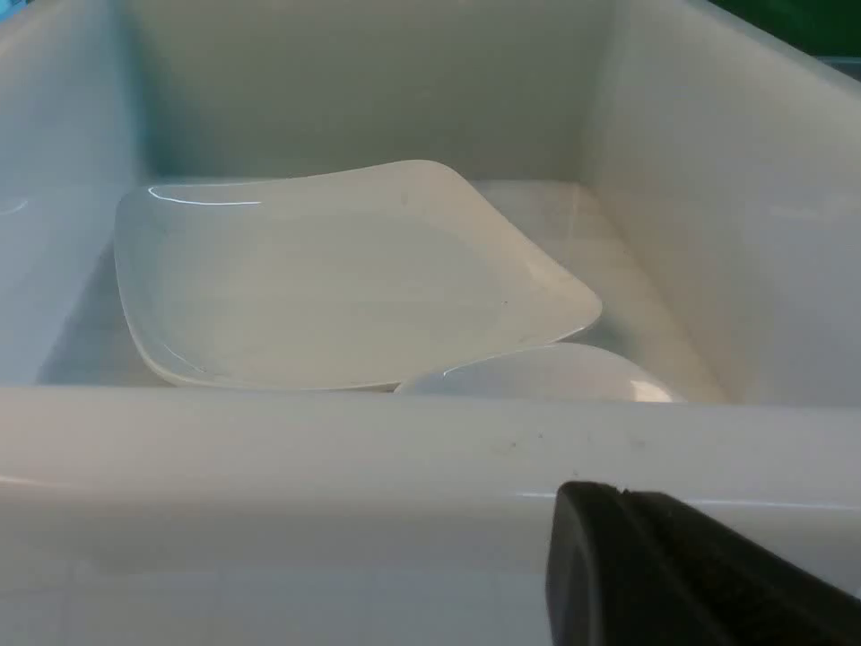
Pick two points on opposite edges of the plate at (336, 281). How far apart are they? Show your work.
Real span ≈ 24.8 cm
Edge pixels: (122, 302), (552, 259)
Span in pixels = sqrt((552 - 122)^2 + (302 - 259)^2) = 432 px
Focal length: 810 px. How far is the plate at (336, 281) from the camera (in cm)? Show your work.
Distance = focal length * real span / span in pixels = 810 * 24.8 / 432 = 46.5 cm
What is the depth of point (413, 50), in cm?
54.3
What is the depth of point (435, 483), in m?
0.138
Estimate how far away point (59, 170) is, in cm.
40.8
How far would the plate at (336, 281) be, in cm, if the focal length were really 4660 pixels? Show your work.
Distance = focal length * real span / span in pixels = 4660 * 24.8 / 432 = 267.5 cm
